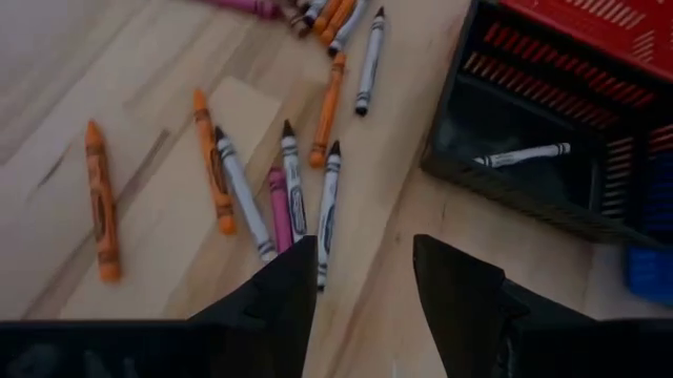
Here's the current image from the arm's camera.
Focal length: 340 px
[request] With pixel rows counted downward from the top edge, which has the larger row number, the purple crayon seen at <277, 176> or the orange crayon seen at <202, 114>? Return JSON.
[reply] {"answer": "the purple crayon"}
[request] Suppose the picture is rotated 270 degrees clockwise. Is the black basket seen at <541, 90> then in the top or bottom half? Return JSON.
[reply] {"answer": "top"}
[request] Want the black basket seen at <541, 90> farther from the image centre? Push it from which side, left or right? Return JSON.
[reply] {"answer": "left"}
